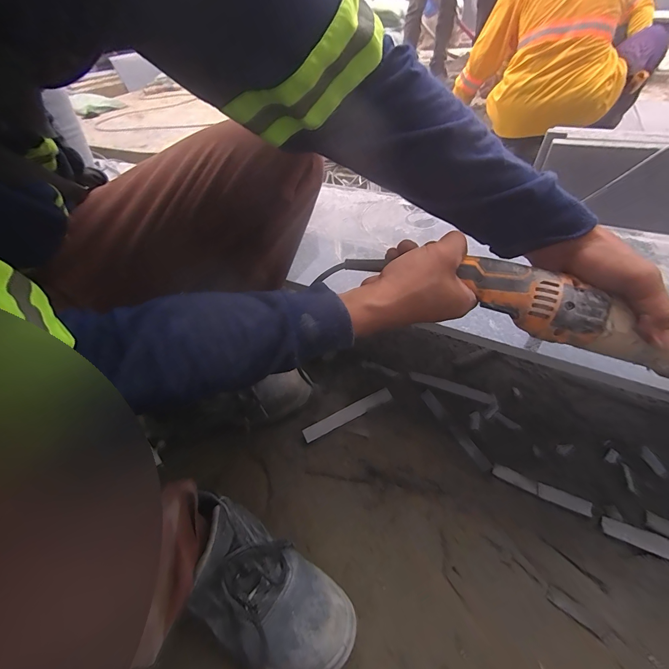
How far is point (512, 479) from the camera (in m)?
0.507
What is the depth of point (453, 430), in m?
0.566
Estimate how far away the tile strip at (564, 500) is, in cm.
48.0
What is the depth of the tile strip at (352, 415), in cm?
59.6
